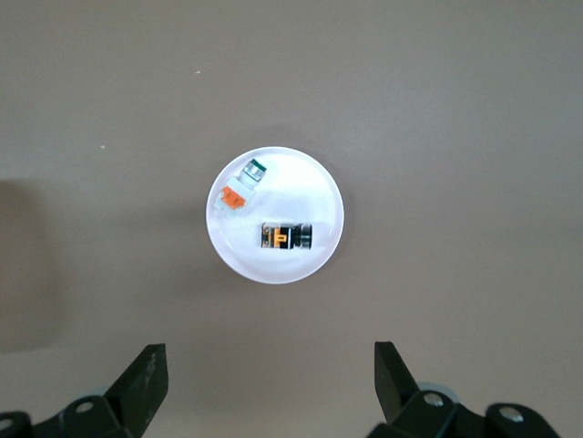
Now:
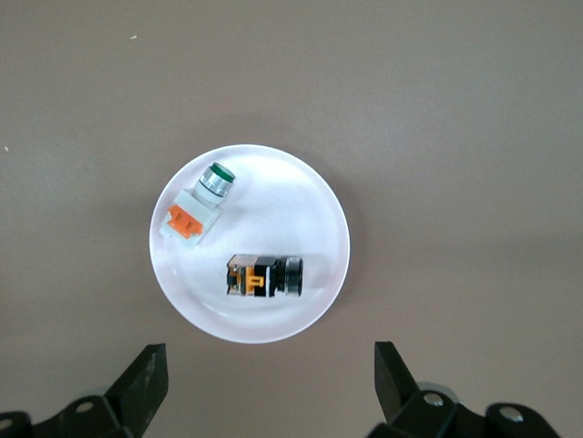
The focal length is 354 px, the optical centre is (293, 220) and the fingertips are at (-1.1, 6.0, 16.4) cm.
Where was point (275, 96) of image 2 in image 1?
[294, 113]
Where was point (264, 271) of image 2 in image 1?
[287, 231]
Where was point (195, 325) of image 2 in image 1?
[235, 270]
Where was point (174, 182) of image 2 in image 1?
[224, 172]
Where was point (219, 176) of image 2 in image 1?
[256, 167]
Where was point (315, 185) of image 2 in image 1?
[321, 174]
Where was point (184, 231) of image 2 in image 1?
[232, 204]
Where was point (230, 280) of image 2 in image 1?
[263, 237]
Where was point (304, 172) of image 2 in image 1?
[313, 165]
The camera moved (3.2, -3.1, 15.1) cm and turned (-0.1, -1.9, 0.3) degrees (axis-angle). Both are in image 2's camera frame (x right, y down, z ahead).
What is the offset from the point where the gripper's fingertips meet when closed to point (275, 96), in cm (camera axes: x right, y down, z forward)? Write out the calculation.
Match in image 1: (294, 113)
Lens distortion: small
Without the rotation = (294, 113) rotated by (0.1, 1.9, -0.3) degrees = (305, 112)
Disparity in x = 305 − 275 = 30 px
Pixels from centre = 305 − 293 = 12 px
Depth = (focal length × move right − pixels from centre × move ahead) ÷ disparity = (354 × 3.2 − 12 × 15.1) ÷ 30 = (1132.8 − 181.2) ÷ 30 = 951.6 ÷ 30 = 31.7 cm
Right of the camera = (x − centre x) × depth ÷ focal length = (275 − 293) × 31.7 ÷ 354 = -1.6 cm
Down from the camera = (y − centre y) × depth ÷ focal length = (96 − 220) × 31.7 ÷ 354 = -11.1 cm
Offset = (right, down, depth) − fingertips = (-1.6, -11.1, 31.7) − (-1.1, 6.0, 16.4) = (-0.5, -17.1, 15.3) cm
Would closing now pinch that exact spot? no
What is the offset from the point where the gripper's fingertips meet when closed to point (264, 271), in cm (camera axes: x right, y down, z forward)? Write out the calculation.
Match in image 1: (287, 231)
Lens distortion: small
Without the rotation = (287, 231) rotated by (0.1, 1.9, -0.3) degrees = (299, 230)
Disparity in y = 230 − 271 = -41 px
Pixels from centre = 230 − 220 = 10 px
Depth = (focal length × move down − pixels from centre × move ahead) ÷ disparity = (354 × (-3.1) − 10 × 15.1) ÷ (-41) = (-1097.4 − 151) ÷ (-41) = -1248.4 ÷ (-41) = 30.4 cm
Right of the camera = (x − centre x) × depth ÷ focal length = (264 − 293) × 30.4 ÷ 354 = -2.5 cm
Down from the camera = (y − centre y) × depth ÷ focal length = (271 − 220) × 30.4 ÷ 354 = 4.4 cm
Offset = (right, down, depth) − fingertips = (-2.5, 4.4, 30.4) − (-1.1, 6.0, 16.4) = (-1.4, -1.6, 14.0) cm
Would closing now pinch that exact spot? no
